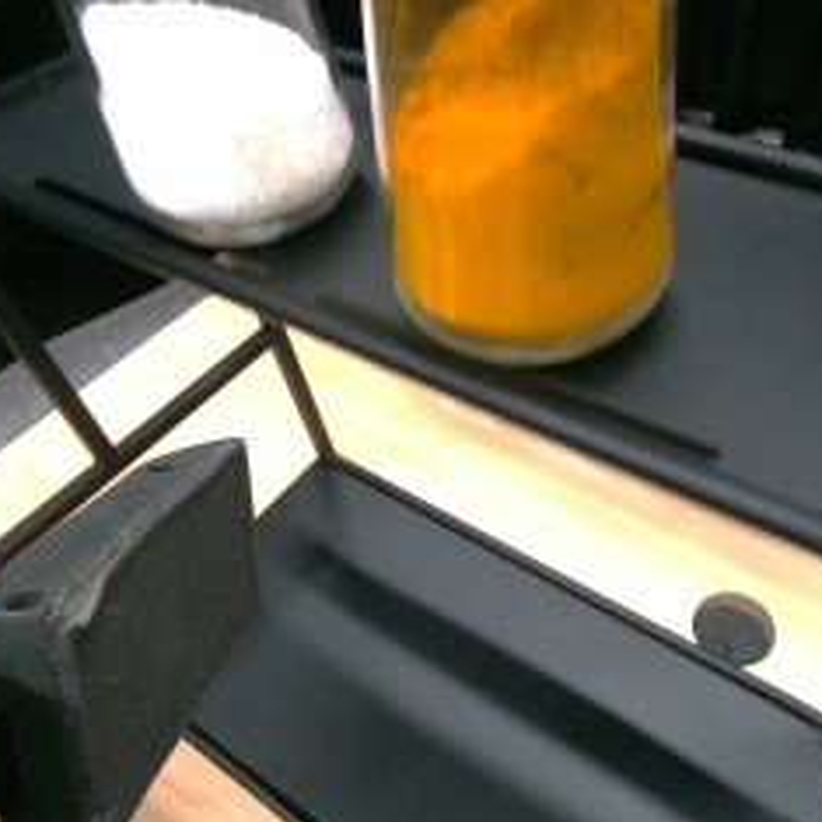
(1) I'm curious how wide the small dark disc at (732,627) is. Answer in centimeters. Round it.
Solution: Around 5 centimeters across.
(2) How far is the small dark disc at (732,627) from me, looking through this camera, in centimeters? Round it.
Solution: Looks like 44 centimeters.
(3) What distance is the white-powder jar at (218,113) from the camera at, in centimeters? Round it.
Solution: 18 centimeters.
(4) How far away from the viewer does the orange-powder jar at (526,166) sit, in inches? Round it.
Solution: Roughly 5 inches.
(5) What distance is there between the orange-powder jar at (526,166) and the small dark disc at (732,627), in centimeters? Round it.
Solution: Somewhere around 36 centimeters.
